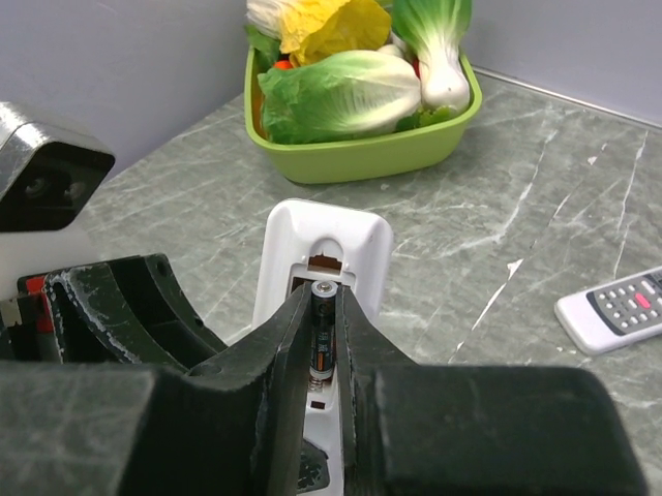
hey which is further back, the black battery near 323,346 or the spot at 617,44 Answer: the spot at 617,44
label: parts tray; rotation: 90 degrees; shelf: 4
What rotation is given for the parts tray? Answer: The rotation given for the parts tray is 90 degrees.
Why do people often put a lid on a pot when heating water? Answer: A lid keeps the heat in, so the water boils faster.
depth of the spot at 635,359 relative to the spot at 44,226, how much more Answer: 181mm
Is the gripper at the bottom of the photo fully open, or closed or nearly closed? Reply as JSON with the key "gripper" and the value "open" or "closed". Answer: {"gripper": "closed"}
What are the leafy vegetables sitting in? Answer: A green tub
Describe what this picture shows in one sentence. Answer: A dark gripper holds a small battery over a white device with an open compartment on a grey marbled surface, with a green tub of vegetables behind it and a white remote control to the right.
